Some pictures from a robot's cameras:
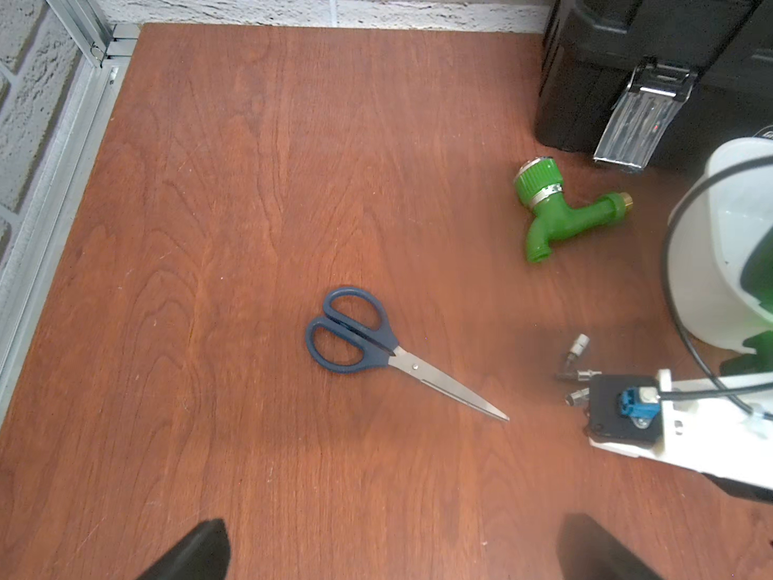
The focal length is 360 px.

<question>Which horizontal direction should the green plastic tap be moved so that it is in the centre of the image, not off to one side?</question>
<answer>Left</answer>
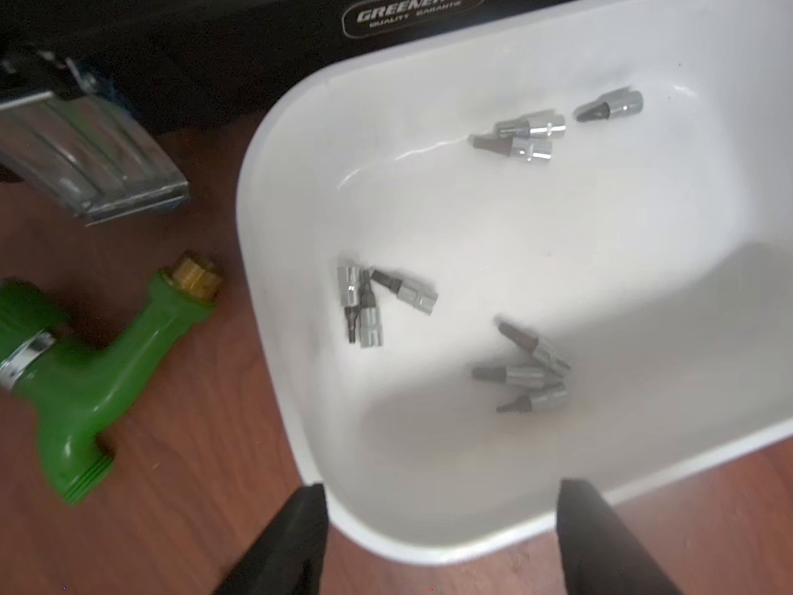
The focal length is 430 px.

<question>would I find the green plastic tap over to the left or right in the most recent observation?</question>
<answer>Left</answer>
